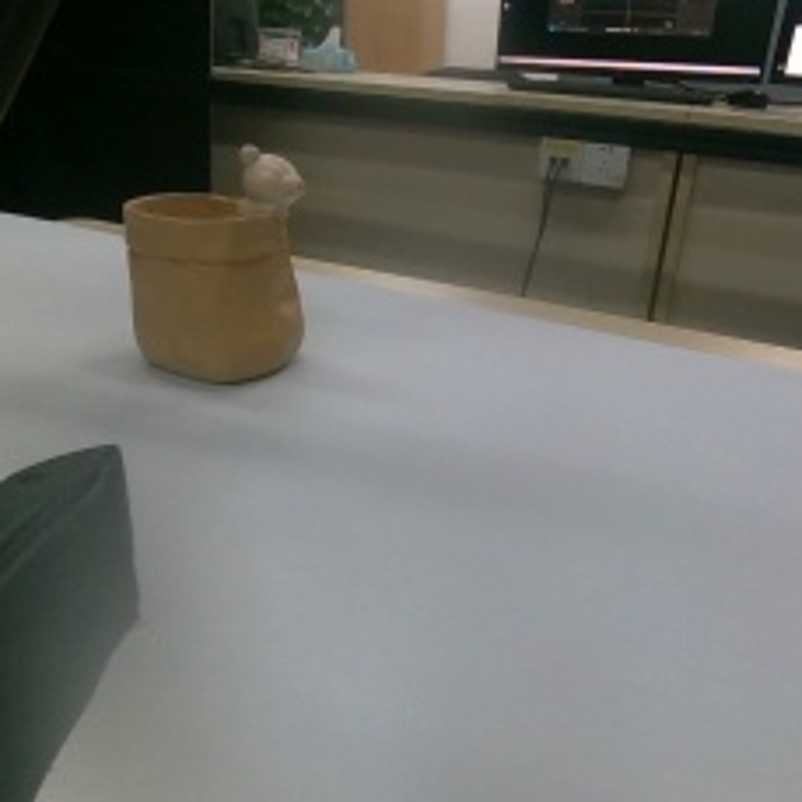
Do you know how wide the tan pot is?
Answer: 7.5 cm
Please report the distance between the lens and the tan pot.
Answer: 35.1 cm
